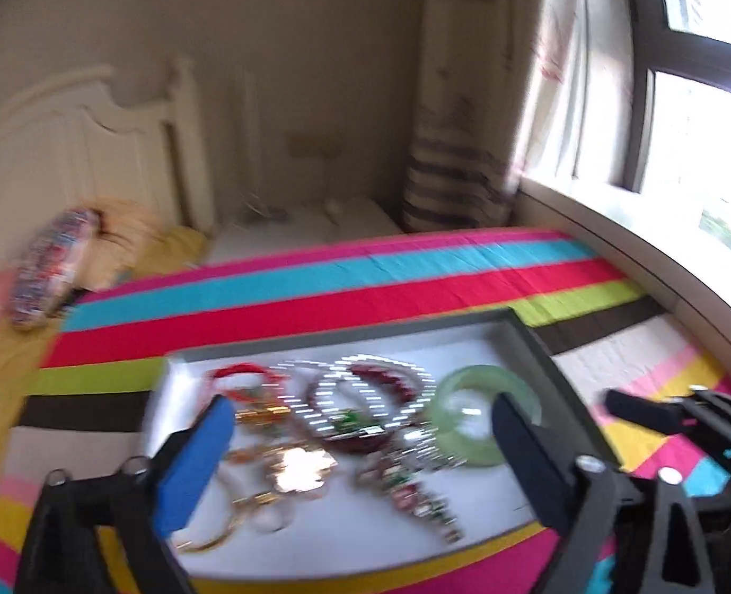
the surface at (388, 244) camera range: 0.442 m
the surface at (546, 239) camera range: 0.471 m
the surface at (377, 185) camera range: 1.068 m
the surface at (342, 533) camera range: 0.145 m
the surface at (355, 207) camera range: 1.003 m
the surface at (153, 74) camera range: 0.668 m
